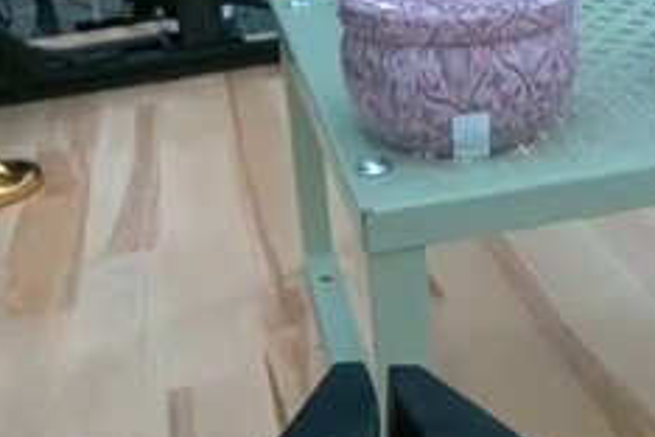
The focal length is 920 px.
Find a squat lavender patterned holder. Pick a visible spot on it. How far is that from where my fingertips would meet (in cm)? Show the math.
Where the fingertips would meet: at (395, 414), depth ≈ 10.9 cm
Squat lavender patterned holder: at (460, 21), depth ≈ 21.4 cm
Forward = object depth - fingertip depth = 21.4 - 10.9 = 10.5 cm
Right of the fingertips ≈ 2.6 cm
Down from the fingertips ≈ -7.4 cm
Distance = √(forward² + right² + down²) = √(10.5² + 2.6² + (-7.4)²) = 13.1 cm
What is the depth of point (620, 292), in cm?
41.1
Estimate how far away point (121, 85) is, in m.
0.72
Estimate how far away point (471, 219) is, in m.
0.22
